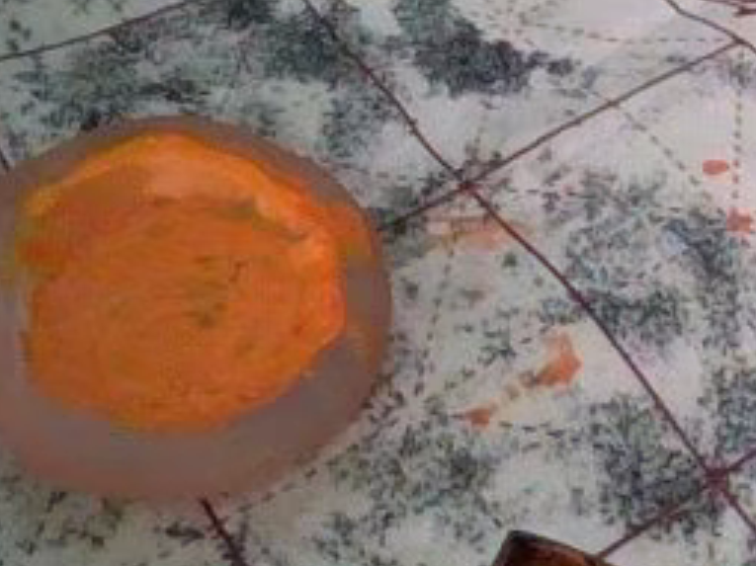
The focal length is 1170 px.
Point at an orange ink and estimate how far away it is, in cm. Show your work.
Position in the image: (182, 268)
Edge pixels: (20, 232), (331, 341)
Span in pixels = sqrt((331 - 20)**2 + (341 - 232)**2) = 330 px
Actual span ~ 7.6 cm
Depth = focal length * actual span / span in pixels = 1170 * 7.6 / 330 = 26.9 cm
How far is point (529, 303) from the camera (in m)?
0.282
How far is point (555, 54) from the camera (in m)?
0.343
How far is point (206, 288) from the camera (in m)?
0.263
